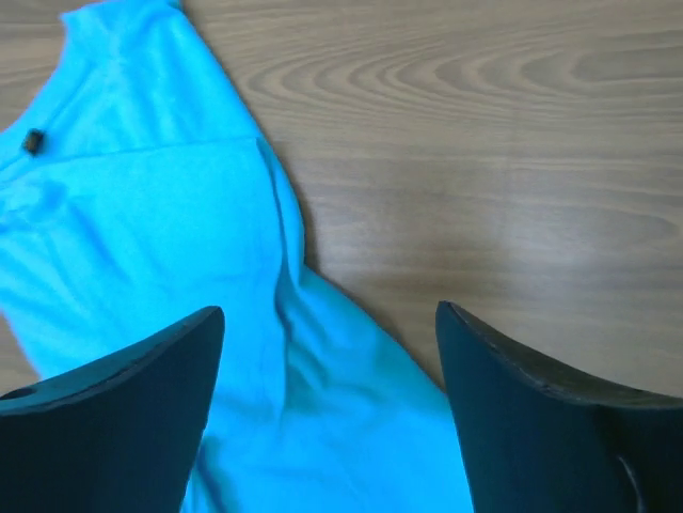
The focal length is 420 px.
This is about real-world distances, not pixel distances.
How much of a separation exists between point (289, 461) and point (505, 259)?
0.557ft

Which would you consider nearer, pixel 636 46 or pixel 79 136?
pixel 636 46

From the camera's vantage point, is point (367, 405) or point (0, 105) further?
point (0, 105)

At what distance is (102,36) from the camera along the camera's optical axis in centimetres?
26.2

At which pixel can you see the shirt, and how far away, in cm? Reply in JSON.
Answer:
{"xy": [139, 214], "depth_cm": 26.4}

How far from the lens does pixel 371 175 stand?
230 millimetres

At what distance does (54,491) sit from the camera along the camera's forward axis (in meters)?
0.07

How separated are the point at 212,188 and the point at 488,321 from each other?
173 millimetres

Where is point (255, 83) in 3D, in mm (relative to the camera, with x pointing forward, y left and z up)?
(245, 51, 102)

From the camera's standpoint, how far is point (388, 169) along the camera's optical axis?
8.95 inches

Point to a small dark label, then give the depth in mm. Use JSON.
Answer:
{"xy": [33, 140], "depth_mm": 278}

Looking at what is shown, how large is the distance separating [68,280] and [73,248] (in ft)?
0.07

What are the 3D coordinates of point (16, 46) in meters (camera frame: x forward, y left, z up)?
(0.290, 0.227, 0.148)

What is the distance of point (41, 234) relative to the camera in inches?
11.16

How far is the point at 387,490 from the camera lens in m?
0.24

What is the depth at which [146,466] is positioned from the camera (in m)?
0.09

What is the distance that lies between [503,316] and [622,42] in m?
0.14

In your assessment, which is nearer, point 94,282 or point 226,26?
point 226,26

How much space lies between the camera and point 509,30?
0.21m
